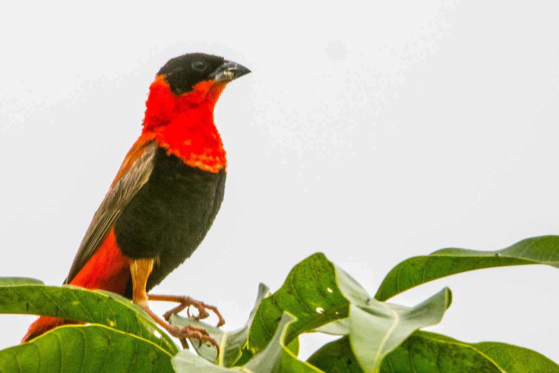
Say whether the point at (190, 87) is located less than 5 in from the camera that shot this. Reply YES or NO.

NO

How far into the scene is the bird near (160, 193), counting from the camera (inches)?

10.6 in

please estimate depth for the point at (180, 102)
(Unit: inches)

11.4 in

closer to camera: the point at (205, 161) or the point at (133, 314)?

the point at (133, 314)

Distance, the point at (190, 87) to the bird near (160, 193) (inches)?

1.8 in

